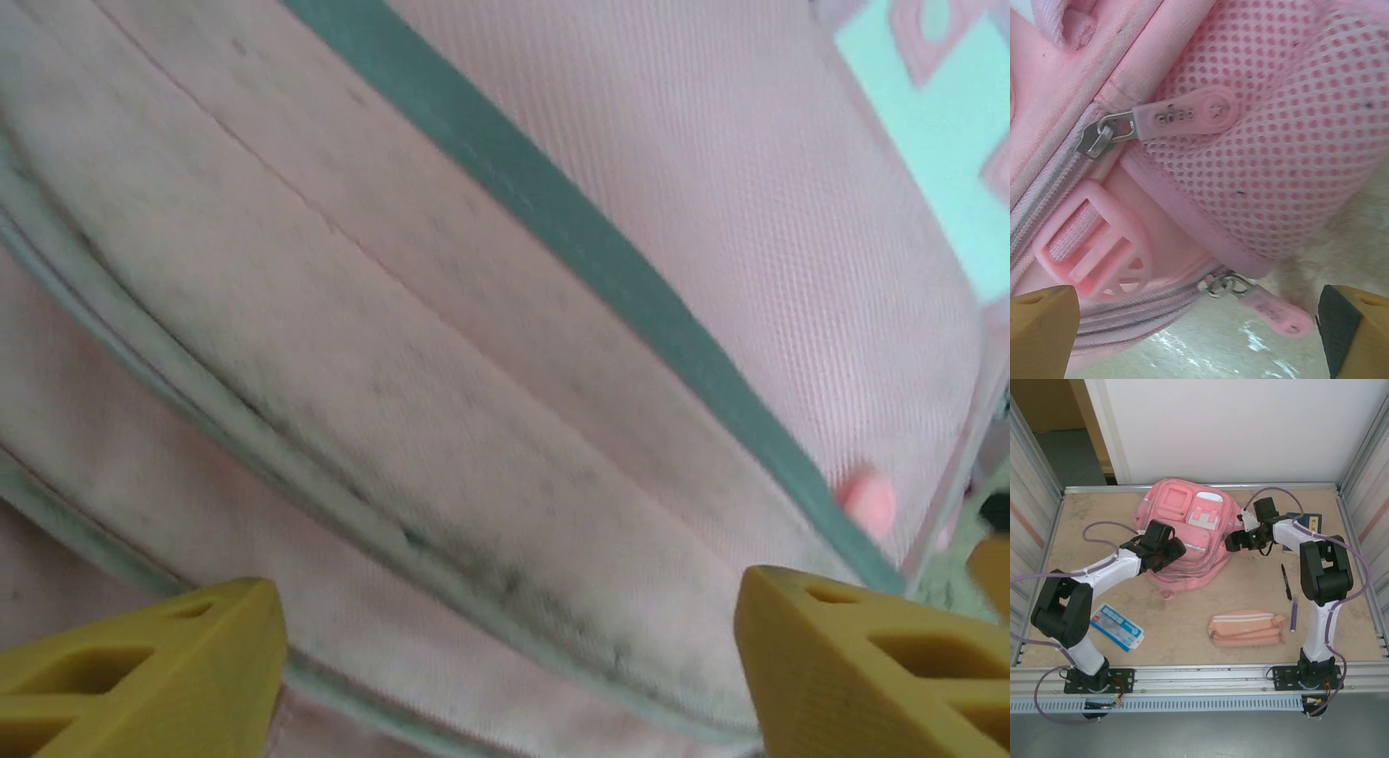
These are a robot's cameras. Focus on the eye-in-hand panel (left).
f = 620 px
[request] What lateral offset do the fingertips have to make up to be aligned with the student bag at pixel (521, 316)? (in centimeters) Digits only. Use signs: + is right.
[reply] 0.3
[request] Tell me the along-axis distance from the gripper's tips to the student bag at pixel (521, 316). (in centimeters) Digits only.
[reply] 2.8
